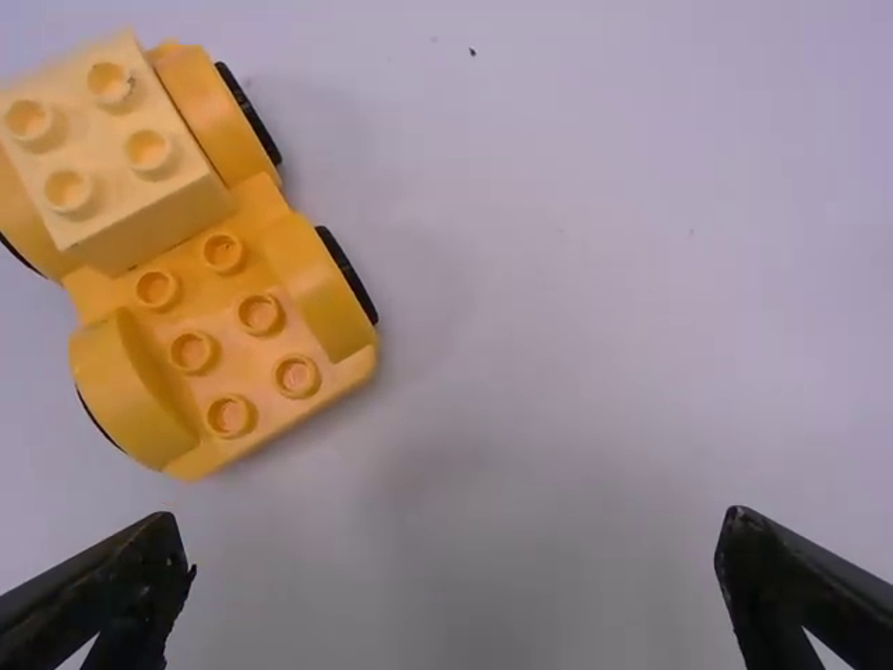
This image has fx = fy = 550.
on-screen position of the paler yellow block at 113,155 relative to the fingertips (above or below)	above
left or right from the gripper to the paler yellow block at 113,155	left
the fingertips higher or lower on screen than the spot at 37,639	higher
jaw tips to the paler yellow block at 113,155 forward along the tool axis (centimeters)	4.0
